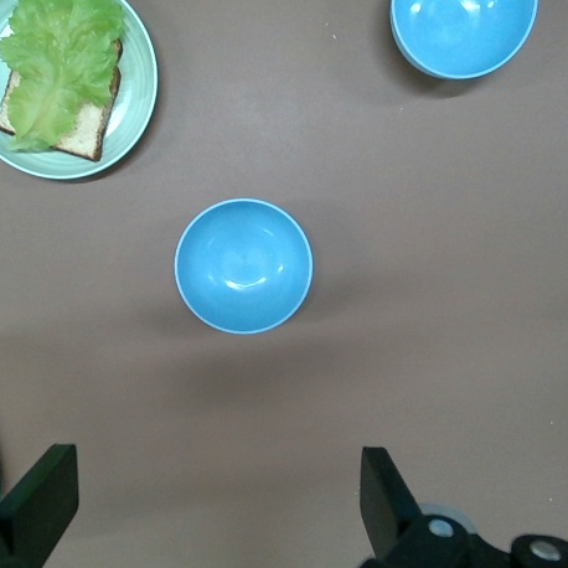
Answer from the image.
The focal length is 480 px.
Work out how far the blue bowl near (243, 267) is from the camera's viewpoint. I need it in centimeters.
50.5 centimeters
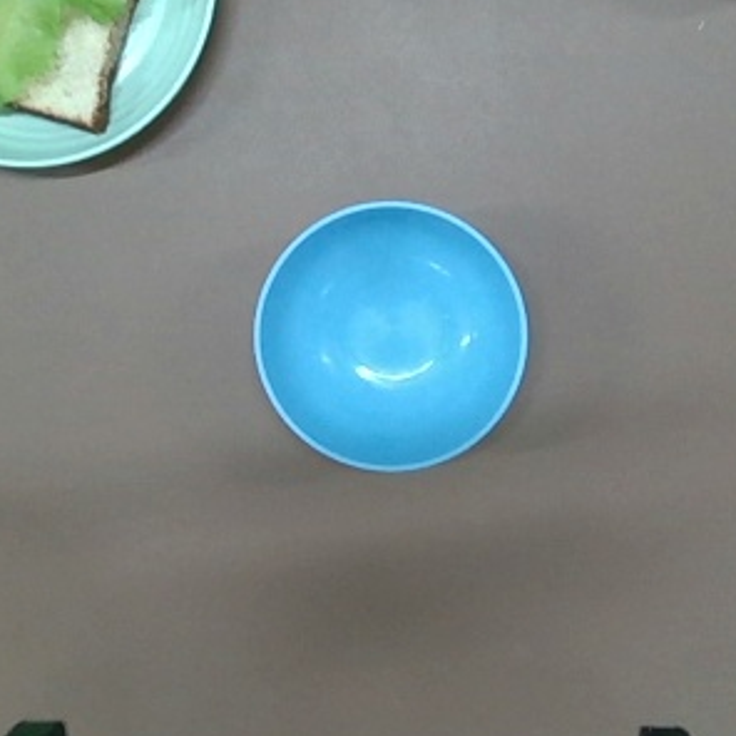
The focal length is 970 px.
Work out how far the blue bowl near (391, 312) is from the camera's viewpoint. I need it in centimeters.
50.8 centimeters
